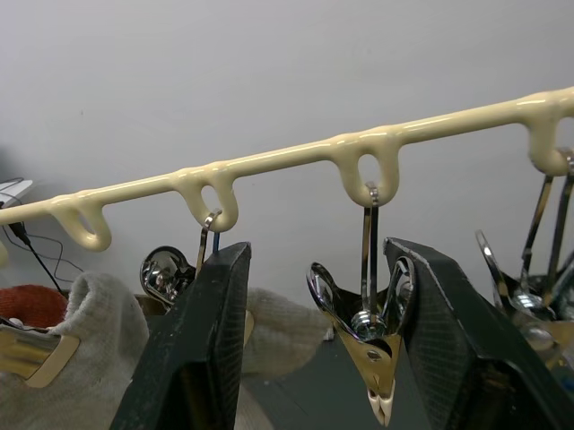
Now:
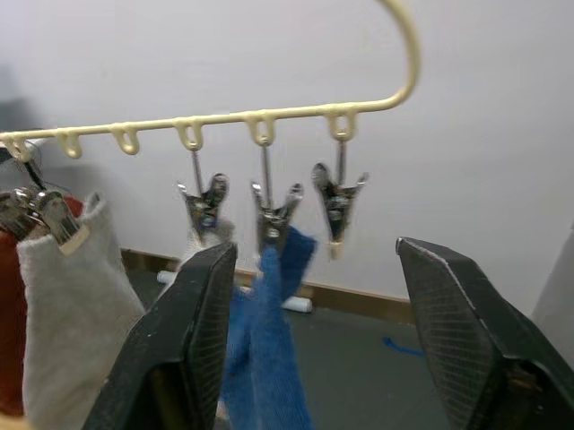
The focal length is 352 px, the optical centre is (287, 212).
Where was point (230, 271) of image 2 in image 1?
on the gripper
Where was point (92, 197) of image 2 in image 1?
moved
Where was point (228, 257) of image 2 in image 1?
on the gripper
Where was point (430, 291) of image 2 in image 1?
on the gripper
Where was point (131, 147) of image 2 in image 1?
moved
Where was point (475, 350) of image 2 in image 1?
on the gripper
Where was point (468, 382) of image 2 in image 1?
on the gripper
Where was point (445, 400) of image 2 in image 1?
on the gripper
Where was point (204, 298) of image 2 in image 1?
on the gripper
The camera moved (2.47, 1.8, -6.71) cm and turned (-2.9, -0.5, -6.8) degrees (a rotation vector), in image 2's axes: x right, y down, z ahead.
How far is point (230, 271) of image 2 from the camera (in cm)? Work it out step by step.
Match in image 1: it moves with the camera, so can't triangulate
Depth by eye ~ 9.7 cm
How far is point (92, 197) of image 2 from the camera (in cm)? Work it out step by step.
Match in image 1: it moved, so can't triangulate
Depth by eye ~ 25.6 cm
